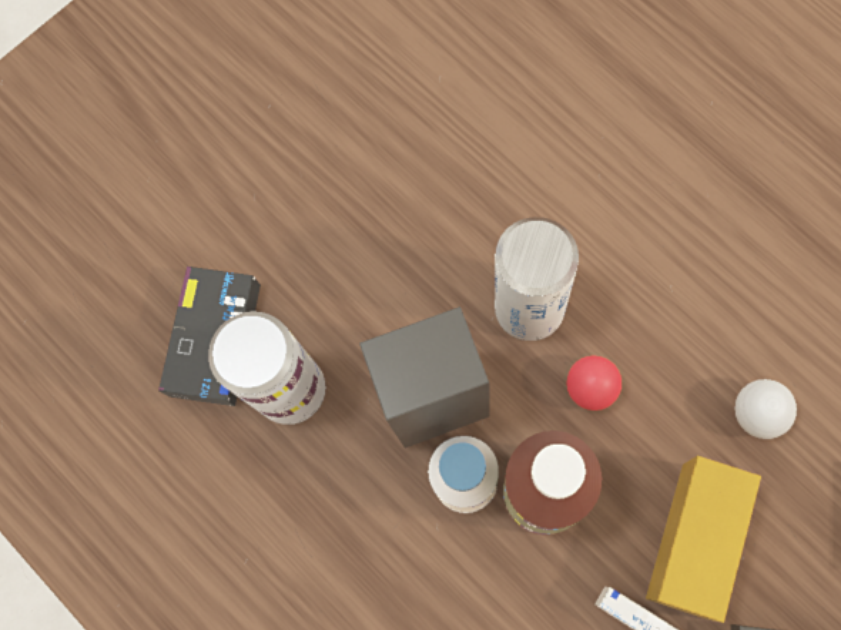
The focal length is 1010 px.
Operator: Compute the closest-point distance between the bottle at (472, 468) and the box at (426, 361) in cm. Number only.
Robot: 1.5
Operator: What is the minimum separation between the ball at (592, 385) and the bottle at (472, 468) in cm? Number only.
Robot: 7.3
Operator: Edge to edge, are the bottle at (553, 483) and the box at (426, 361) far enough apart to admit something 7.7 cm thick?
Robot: No
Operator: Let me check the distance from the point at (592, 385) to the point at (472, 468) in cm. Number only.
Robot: 12.2
